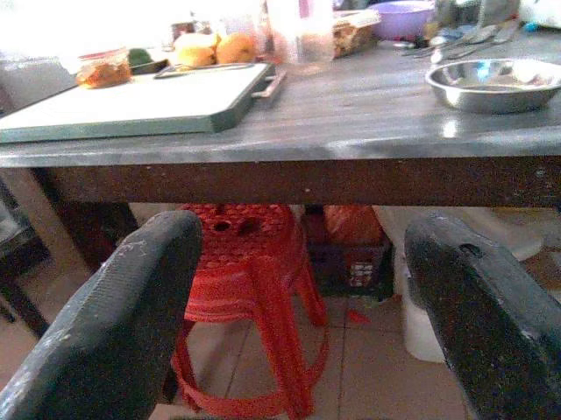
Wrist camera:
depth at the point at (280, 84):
56.7 cm
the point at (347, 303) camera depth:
109.8 cm
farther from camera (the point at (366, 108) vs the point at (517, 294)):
the point at (366, 108)
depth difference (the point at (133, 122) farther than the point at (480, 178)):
9.4 cm
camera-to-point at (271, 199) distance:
41.4 cm
